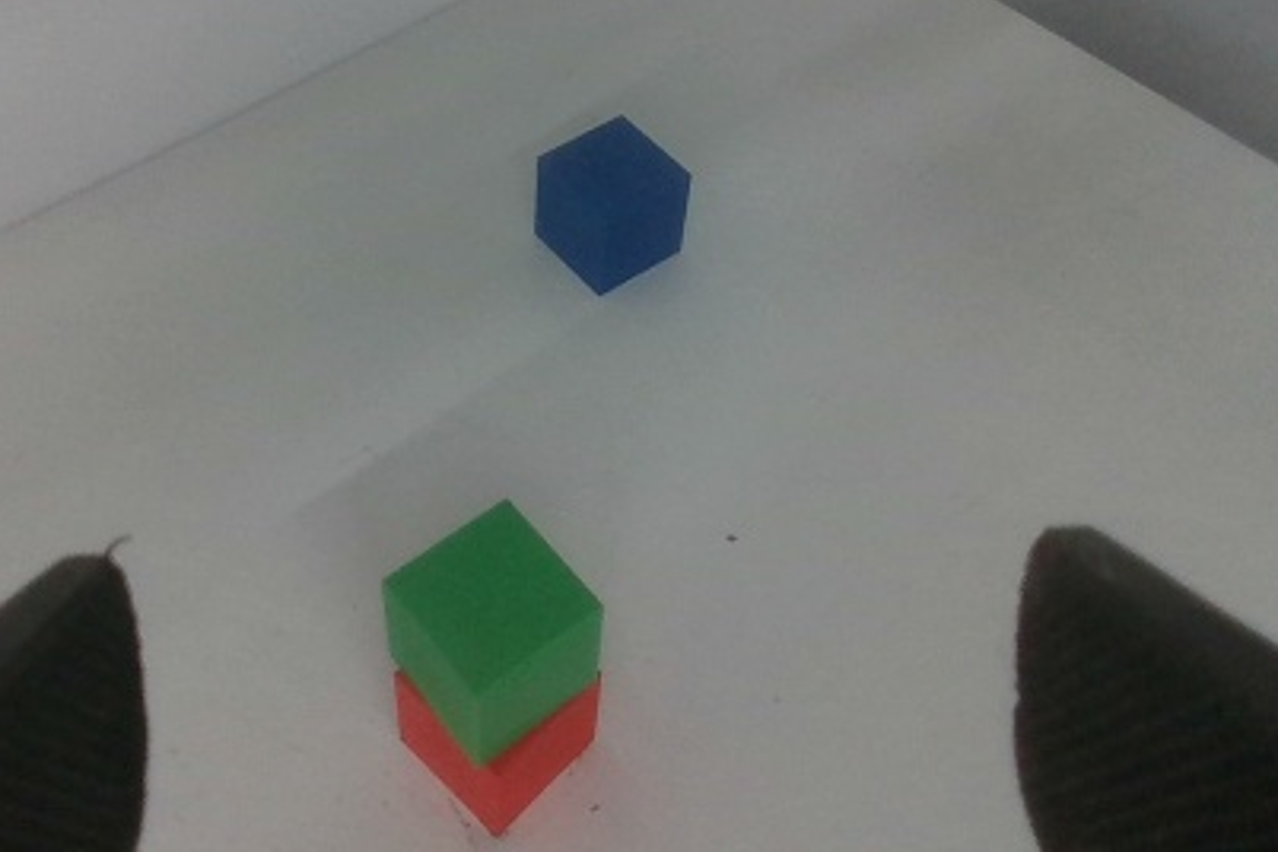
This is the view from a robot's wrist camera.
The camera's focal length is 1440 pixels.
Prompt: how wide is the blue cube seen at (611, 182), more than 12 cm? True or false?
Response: False

